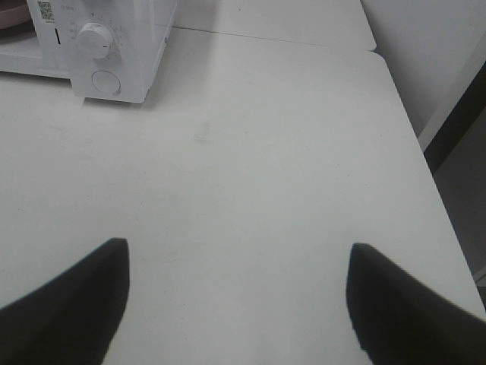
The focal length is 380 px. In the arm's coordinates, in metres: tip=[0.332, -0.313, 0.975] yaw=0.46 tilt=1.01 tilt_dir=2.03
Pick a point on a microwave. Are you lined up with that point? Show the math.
Microwave: pixel (103, 45)
Spot straight below the gripper: below the picture
Gap right in the picture ≈ -0.151 m
Gap up in the picture ≈ 0.325 m
Picture right, in the arm's axes = (cos(yaw), sin(yaw)) = (cos(0.46), sin(0.46)) = (0.896, 0.444)
Picture up, in the arm's axes = (-sin(yaw), cos(yaw)) = (-0.444, 0.896)
Move = gap right * picture right + gap up * picture up = -0.151 * (0.896, 0.444) + 0.325 * (-0.444, 0.896) = (-0.280, 0.224) m
Goal = tip + move = (0.332, -0.313) + (-0.280, 0.224) = (0.052, -0.089) m
Distance to move = sqrt((-0.280)^2 + 0.224^2) = 0.359 m
Lined up (within 0.02 m)? 0.359 >= 0.02, so no
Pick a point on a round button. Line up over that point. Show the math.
Round button: pixel (105, 81)
Spot straight below the gripper: below the picture
Gap right in the picture ≈ -0.166 m
Gap up in the picture ≈ 0.333 m
Picture right, in the arm's axes = (cos(yaw), sin(yaw)) = (cos(0.46), sin(0.46)) = (0.896, 0.444)
Picture up, in the arm's axes = (-sin(yaw), cos(yaw)) = (-0.444, 0.896)
Move = gap right * picture right + gap up * picture up = -0.166 * (0.896, 0.444) + 0.333 * (-0.444, 0.896) = (-0.297, 0.225) m
Goal = tip + move = (0.332, -0.313) + (-0.297, 0.225) = (0.035, -0.088) m
Distance to move = sqrt((-0.297)^2 + 0.225^2) = 0.373 m
Lined up before moving (within 0.02 m)? 0.373 >= 0.02, so no
